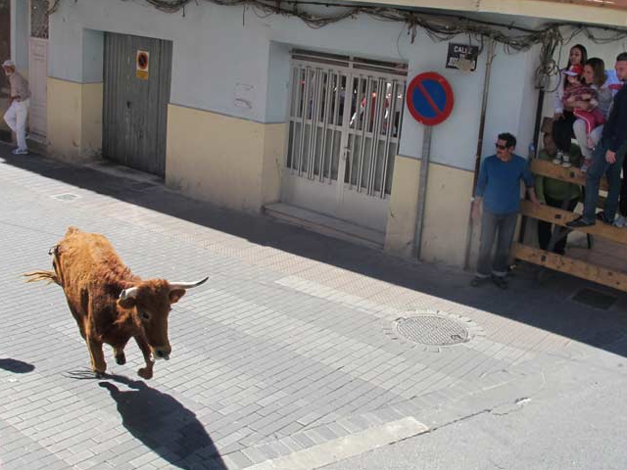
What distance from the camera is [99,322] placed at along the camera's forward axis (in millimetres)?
5990

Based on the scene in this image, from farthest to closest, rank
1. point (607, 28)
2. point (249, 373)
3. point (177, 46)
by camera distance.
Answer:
point (177, 46)
point (607, 28)
point (249, 373)

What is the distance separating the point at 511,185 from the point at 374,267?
2032 mm

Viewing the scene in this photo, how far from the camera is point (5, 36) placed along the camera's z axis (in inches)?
641

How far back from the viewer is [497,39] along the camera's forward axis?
374 inches

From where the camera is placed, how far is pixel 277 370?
7184 millimetres

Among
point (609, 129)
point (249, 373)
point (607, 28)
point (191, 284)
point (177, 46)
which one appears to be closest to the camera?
point (191, 284)

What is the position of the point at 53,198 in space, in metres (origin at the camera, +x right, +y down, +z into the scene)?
(-4.08, -0.58, 12.61)

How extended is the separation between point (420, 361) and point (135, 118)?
884cm

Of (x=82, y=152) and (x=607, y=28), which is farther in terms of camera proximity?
(x=82, y=152)

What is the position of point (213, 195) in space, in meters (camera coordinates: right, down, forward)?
(-1.63, -0.64, 13.09)

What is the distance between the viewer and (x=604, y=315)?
356 inches

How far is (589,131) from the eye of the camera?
9.13 metres

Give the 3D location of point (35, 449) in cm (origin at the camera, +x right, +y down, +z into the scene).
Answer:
(-190, 147, 552)

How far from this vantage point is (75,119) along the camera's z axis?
15.1 m

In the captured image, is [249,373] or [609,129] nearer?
[249,373]

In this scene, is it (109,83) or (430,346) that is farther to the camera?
(109,83)

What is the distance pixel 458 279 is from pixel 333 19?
3.88m

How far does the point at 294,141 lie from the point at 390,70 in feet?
6.92

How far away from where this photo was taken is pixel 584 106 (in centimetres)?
914

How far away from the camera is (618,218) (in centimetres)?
920

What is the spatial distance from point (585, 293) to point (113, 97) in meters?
9.32

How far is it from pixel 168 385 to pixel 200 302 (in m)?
2.06
